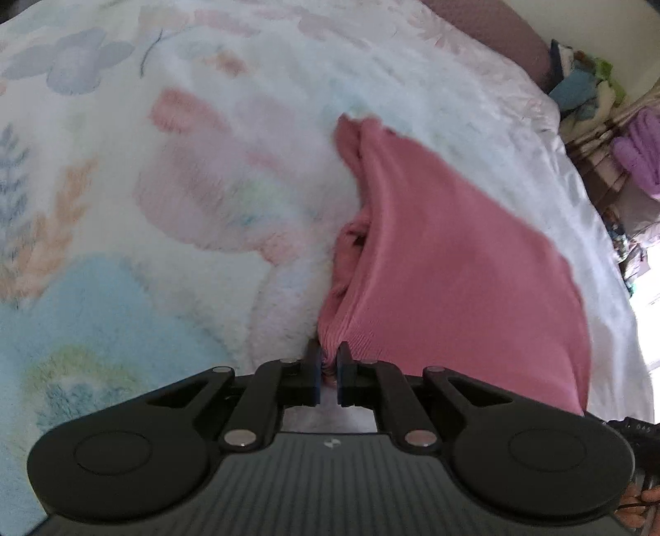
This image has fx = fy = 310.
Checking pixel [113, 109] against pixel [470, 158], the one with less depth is pixel [113, 109].
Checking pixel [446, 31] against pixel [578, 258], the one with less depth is pixel [578, 258].
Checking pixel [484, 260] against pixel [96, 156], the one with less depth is pixel [96, 156].
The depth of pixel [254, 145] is 20.3 centimetres.
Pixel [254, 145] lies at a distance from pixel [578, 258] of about 62.4 centimetres.
